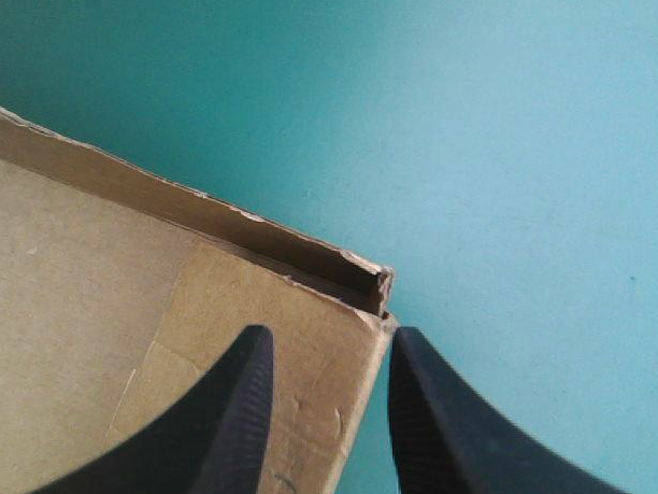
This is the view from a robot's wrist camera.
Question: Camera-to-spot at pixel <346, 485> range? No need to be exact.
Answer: ~0.27 metres

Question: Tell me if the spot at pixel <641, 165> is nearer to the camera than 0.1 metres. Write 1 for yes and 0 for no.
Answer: 0

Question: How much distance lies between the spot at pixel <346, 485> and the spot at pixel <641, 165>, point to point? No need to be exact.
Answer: ~0.22 metres

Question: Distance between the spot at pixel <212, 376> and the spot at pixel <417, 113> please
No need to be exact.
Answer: ~0.22 metres

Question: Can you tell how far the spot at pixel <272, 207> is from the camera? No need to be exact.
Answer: ~0.28 metres

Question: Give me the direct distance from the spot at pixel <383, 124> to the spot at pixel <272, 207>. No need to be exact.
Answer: ~0.07 metres

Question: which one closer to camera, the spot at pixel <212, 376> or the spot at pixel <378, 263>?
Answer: the spot at pixel <212, 376>

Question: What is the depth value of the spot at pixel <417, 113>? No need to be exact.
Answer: ~0.28 metres

